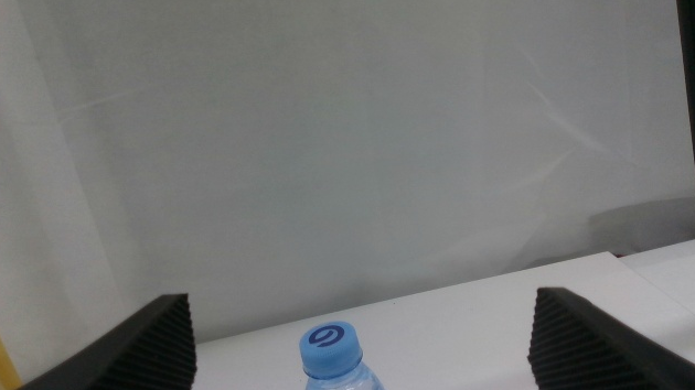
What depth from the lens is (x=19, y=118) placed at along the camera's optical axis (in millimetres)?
533

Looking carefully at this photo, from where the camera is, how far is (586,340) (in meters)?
0.095

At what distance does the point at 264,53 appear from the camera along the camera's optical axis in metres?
0.535

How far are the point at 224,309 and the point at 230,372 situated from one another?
0.091 meters

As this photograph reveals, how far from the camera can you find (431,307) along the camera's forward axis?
58.5cm

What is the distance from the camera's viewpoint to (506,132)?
0.591 m

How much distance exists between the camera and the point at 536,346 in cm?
11.7

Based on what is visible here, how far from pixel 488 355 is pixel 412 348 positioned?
77 millimetres

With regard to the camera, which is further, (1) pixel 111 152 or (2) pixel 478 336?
(1) pixel 111 152

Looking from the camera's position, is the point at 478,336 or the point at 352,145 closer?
the point at 478,336

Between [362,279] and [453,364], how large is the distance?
0.591 feet

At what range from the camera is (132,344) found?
91 mm

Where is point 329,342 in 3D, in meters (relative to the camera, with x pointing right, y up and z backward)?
(-0.009, -0.076, -0.258)

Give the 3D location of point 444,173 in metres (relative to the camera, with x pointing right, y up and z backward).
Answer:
(0.115, 0.026, -0.596)

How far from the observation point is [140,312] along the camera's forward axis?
4.15 inches

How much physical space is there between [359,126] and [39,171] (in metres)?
0.359

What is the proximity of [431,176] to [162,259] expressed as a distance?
33.6 cm

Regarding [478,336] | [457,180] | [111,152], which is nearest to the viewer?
[478,336]

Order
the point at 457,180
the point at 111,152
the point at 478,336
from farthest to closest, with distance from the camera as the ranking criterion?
the point at 457,180
the point at 111,152
the point at 478,336

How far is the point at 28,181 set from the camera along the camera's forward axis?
0.555 metres

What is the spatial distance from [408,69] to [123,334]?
0.500 m

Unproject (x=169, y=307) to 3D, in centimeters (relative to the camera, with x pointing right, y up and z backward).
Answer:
(-3.8, -2.4, -10.6)
